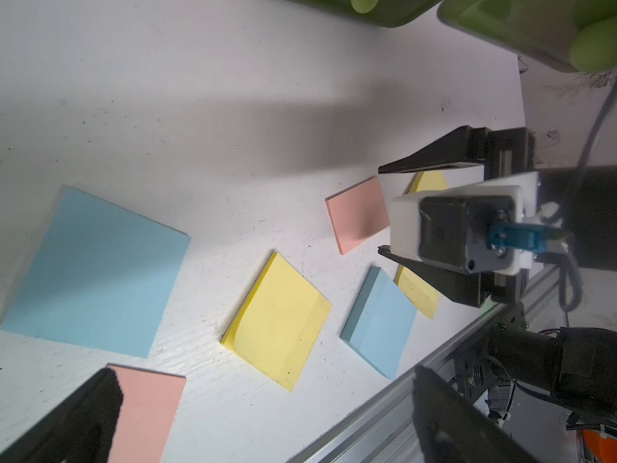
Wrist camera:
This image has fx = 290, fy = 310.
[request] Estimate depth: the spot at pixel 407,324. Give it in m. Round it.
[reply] 0.33
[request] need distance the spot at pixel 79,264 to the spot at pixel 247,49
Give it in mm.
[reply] 189
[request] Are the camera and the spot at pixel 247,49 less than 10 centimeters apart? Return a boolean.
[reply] false
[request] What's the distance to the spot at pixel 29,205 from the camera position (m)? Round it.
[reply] 0.14
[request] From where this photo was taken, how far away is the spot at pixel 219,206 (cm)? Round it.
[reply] 21
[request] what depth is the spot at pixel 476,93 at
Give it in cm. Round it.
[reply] 46
